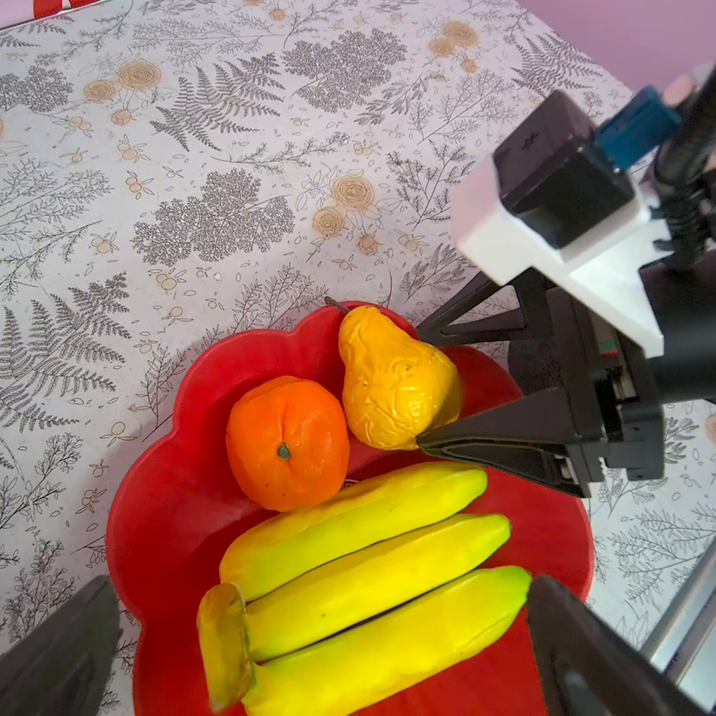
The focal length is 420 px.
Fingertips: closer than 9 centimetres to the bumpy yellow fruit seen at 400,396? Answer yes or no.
No.
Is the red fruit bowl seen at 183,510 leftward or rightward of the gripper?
Left.
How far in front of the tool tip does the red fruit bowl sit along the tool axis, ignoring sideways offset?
11.2 centimetres.
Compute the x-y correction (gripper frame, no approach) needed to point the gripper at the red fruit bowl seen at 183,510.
Left by 7.9 centimetres and down by 9.0 centimetres.
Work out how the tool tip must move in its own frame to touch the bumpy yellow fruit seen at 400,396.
Right by 3.9 centimetres, down by 3.2 centimetres and forward by 12.8 centimetres.
